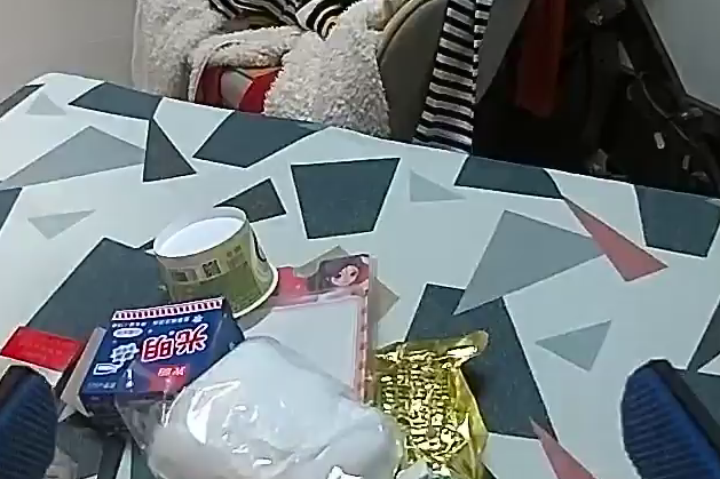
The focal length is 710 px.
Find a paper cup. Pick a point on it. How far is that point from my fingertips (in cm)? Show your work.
Where the fingertips would meet: pixel (347, 372), depth ≈ 12.9 cm
Paper cup: pixel (216, 260), depth ≈ 47.1 cm
Forward = object depth − fingertip depth = 47.1 − 12.9 = 34.2 cm
Right of the fingertips ≈ -8.5 cm
Down from the fingertips ≈ 1.9 cm
Distance = √(forward² + right² + down²) = √(34.2² + (-8.5)² + 1.9²) = 35.3 cm
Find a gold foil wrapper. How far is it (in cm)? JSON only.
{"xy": [427, 399], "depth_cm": 41.1}
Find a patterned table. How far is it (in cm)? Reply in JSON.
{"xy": [663, 312], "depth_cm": 52.3}
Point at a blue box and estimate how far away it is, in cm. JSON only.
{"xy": [164, 350], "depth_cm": 41.4}
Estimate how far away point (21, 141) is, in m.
0.718
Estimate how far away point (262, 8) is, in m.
1.080
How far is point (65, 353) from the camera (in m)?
0.436
